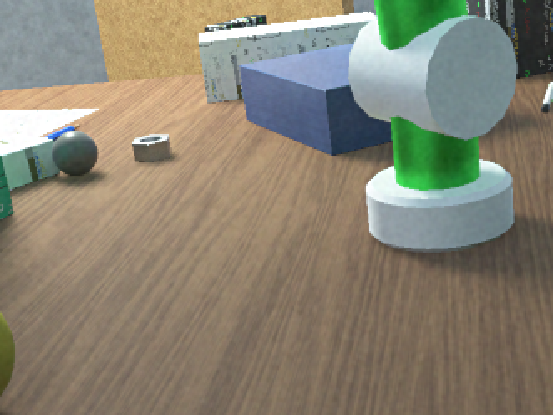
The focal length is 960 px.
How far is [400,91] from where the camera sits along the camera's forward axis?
1.853 feet

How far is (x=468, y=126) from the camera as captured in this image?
1.856 feet

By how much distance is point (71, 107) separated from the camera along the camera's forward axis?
1.160m

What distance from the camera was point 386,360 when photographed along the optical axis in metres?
0.462

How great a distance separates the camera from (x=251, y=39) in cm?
107.0

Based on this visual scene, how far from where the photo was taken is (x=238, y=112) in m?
1.024

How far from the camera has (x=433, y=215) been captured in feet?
1.880
